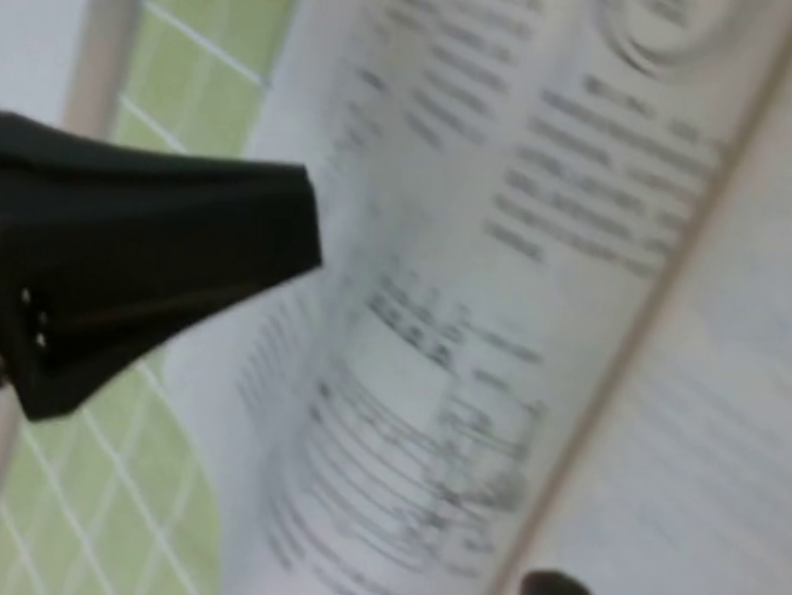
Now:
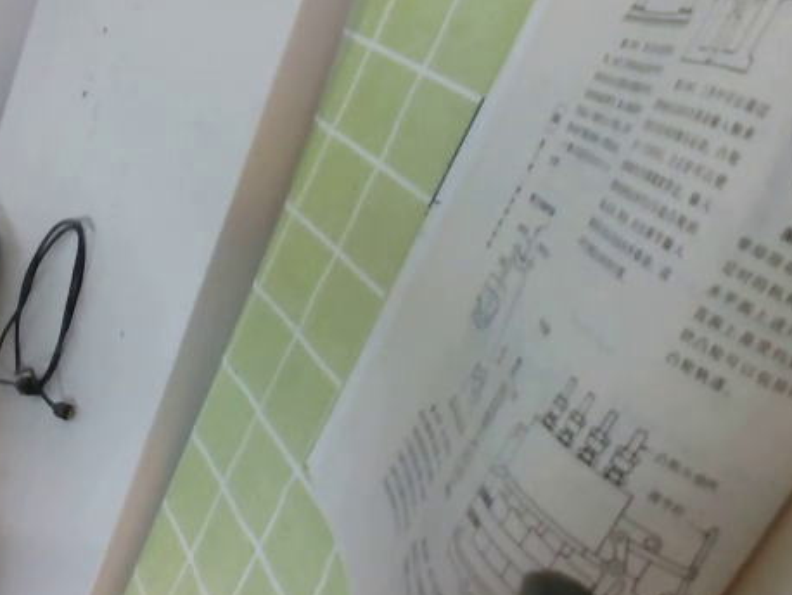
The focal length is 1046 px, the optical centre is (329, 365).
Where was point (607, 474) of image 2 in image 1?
[434, 355]
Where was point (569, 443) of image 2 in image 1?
[397, 326]
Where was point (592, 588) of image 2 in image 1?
[428, 475]
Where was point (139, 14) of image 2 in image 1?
out of view
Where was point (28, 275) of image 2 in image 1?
out of view
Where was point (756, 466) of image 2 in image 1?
[579, 334]
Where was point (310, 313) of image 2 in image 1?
hidden
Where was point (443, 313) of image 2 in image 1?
hidden
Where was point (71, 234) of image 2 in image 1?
out of view
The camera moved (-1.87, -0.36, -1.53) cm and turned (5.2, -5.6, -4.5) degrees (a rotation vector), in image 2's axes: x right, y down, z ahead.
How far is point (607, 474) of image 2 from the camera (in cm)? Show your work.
Match in image 1: (434, 355)
Lens distortion: small
Without the rotation = (434, 355) rotated by (-5.2, 5.6, 4.5) degrees = (536, 463)
Parallax in x = 536 - 607 = -71 px
Pixels from centre = 536 - 329 = 207 px
Depth = (focal length * move right - pixels from centre * move ahead) / parallax = (1046 * (-1.87) - 207 * (-1.53)) / (-71) = (-1956.02 - (-316.71)) / (-71) = -1639.31 / (-71) = 23.1 cm
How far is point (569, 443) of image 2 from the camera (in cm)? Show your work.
Match in image 1: (397, 326)
Lens distortion: small
Without the rotation = (397, 326) rotated by (-5.2, 5.6, 4.5) degrees = (500, 431)
Parallax in x = 500 - 569 = -69 px
Pixels from centre = 500 - 329 = 171 px
Depth = (focal length * move right - pixels from centre * move ahead) / parallax = (1046 * (-1.87) - 171 * (-1.53)) / (-69) = (-1956.02 - (-261.63)) / (-69) = -1694.39 / (-69) = 24.6 cm
